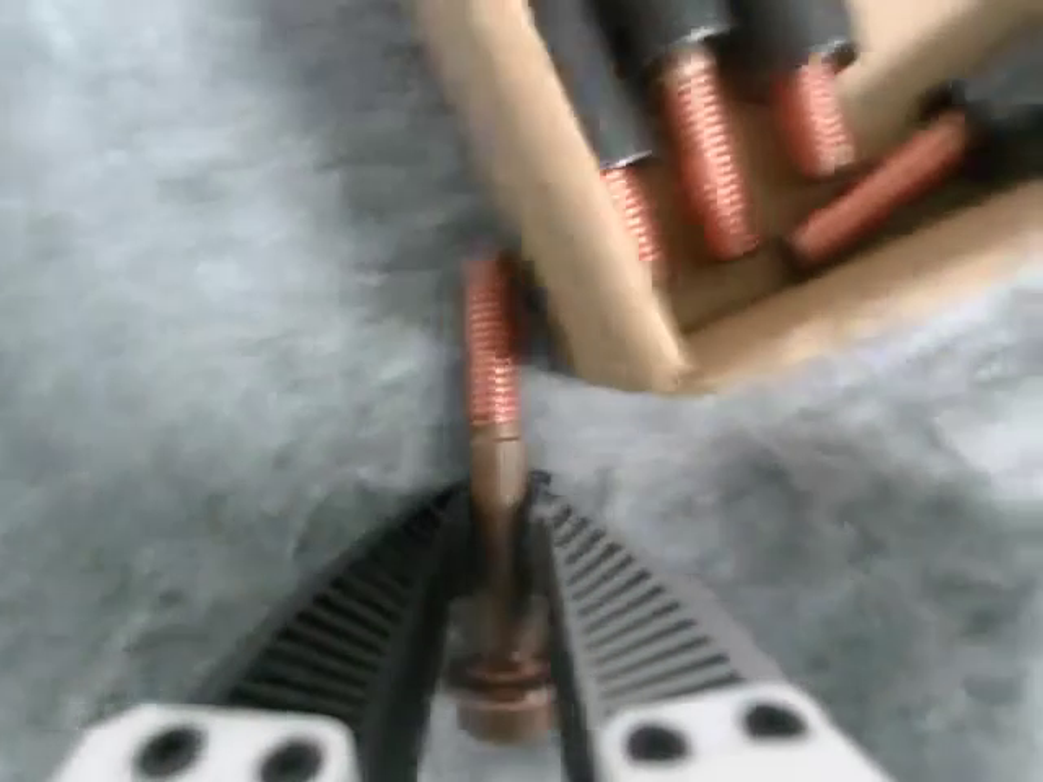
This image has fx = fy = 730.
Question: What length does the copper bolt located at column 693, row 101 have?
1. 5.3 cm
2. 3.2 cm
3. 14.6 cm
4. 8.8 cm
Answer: 2

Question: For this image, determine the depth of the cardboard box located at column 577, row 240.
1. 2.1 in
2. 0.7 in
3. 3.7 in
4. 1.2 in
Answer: 3

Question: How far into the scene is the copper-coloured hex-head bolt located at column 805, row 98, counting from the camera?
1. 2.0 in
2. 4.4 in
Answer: 2

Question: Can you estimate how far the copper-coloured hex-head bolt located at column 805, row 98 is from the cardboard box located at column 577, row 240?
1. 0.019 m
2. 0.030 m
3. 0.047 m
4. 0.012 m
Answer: 3

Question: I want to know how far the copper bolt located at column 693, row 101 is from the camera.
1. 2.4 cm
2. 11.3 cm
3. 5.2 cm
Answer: 2

